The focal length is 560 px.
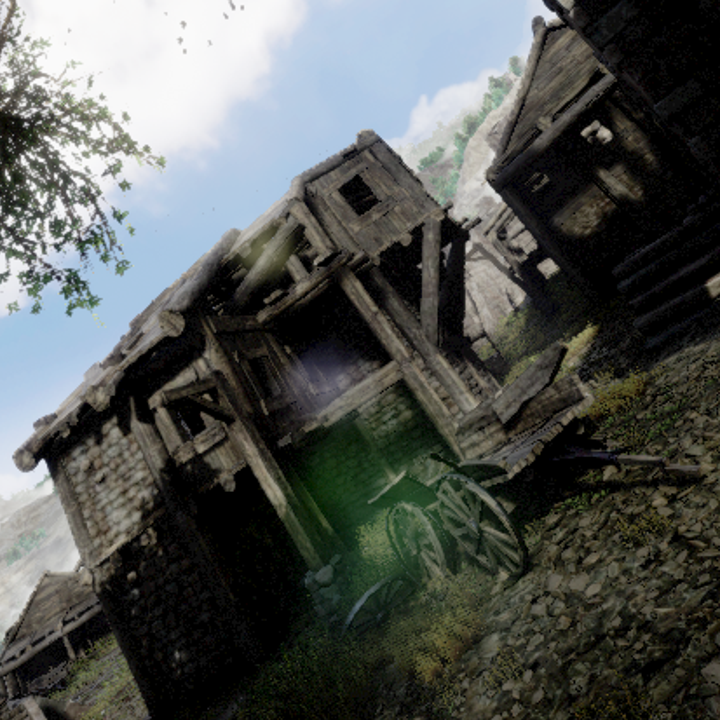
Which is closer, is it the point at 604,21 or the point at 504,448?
the point at 504,448

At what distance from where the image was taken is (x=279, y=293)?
1243cm

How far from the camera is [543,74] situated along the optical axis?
20.1 m

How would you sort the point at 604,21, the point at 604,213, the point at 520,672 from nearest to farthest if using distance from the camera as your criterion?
the point at 520,672 → the point at 604,21 → the point at 604,213

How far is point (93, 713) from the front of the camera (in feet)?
61.1

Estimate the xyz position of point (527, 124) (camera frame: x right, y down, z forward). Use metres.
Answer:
(6.00, -8.69, 20.63)

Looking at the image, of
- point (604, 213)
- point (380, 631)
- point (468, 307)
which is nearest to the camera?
point (380, 631)

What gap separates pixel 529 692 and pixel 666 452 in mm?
2971

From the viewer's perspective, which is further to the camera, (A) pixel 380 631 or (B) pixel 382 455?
(B) pixel 382 455

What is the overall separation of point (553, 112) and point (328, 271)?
12810mm

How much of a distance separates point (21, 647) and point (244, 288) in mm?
37528

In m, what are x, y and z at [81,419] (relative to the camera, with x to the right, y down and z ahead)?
(-5.87, 1.23, 11.19)

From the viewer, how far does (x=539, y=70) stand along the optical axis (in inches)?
790

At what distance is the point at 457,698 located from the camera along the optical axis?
4.93m

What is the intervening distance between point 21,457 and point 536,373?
10408 mm

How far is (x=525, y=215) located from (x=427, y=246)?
6335 mm

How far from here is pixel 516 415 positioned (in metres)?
7.86

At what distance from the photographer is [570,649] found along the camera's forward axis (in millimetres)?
4546

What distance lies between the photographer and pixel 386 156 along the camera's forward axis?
46.6 ft

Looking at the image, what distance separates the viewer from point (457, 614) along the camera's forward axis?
5757 mm

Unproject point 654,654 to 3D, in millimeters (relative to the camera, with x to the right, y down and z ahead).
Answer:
(1794, 1810, 3940)

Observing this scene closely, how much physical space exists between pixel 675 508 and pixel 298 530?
17.8 ft

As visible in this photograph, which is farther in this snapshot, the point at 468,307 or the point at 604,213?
the point at 468,307
